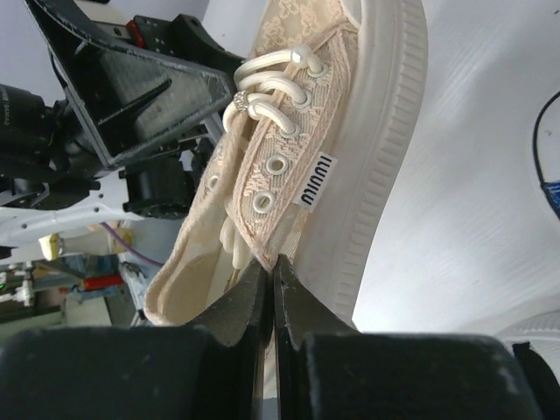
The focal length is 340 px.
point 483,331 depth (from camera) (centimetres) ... 28.6
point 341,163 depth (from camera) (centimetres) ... 13.8
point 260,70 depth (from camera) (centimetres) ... 15.7
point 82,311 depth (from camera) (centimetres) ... 355.7
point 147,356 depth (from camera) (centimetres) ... 3.2
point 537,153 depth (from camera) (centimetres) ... 22.2
